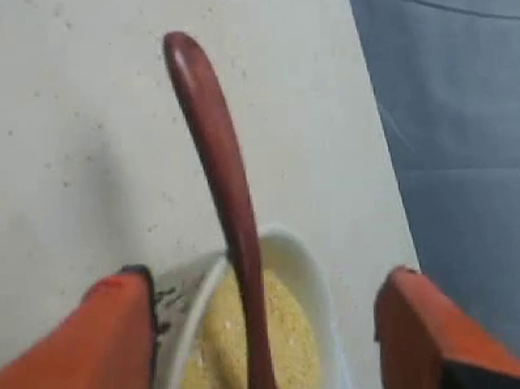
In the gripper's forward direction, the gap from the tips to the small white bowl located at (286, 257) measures 10.9 centimetres.
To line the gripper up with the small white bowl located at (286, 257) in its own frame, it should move 0.6 centimetres right and 5.3 centimetres down.
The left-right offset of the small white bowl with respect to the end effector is 0.6 centimetres right.
